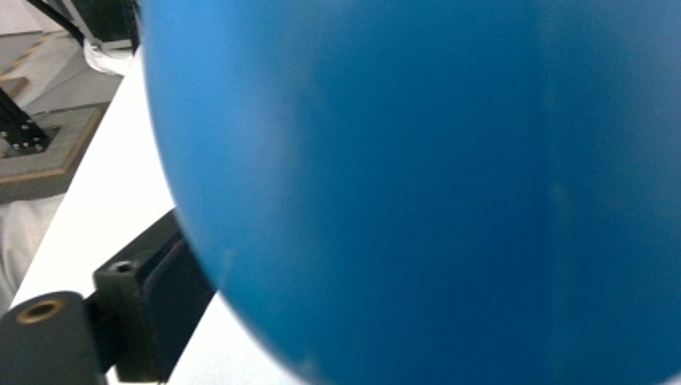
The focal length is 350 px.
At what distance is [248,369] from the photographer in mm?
156

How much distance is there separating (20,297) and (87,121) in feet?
5.19

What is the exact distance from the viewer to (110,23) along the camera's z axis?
169.4 centimetres

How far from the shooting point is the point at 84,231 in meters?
0.22

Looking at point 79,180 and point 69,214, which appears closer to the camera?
point 69,214

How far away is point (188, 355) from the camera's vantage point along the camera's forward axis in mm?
163

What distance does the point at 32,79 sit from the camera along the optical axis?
5.969 feet

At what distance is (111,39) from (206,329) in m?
2.08

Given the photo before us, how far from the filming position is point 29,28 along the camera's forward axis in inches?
93.36

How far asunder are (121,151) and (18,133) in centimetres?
147.1

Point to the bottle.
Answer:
[442,177]

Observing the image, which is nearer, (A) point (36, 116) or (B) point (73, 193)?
(B) point (73, 193)

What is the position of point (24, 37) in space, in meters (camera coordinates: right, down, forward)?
(-2.044, -1.003, 2.257)

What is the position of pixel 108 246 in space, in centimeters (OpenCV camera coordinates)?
(-14.2, 3.3, 21.2)

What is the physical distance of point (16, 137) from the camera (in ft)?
4.29

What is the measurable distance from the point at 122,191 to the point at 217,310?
0.13 m

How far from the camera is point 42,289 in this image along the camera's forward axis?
196 mm

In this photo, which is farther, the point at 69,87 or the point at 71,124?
the point at 69,87
